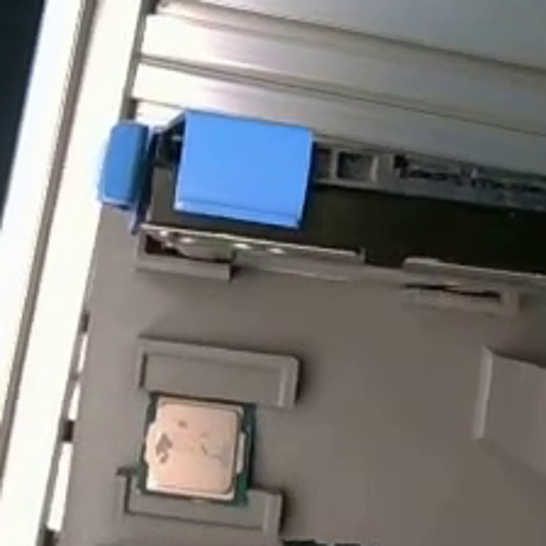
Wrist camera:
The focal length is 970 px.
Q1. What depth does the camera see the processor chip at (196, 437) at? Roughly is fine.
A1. 33 cm

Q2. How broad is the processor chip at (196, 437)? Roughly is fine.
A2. 4 cm

